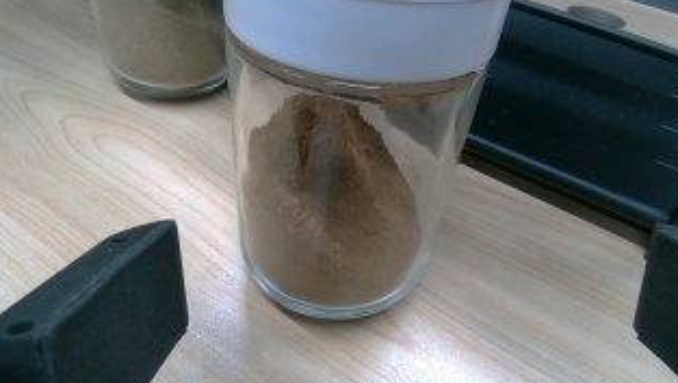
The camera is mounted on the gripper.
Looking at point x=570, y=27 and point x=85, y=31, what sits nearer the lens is point x=85, y=31.
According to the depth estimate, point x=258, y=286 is 5.9 inches from the camera.
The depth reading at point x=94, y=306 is 2.6 inches.
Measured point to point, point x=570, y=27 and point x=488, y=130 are 6.8 inches apart.
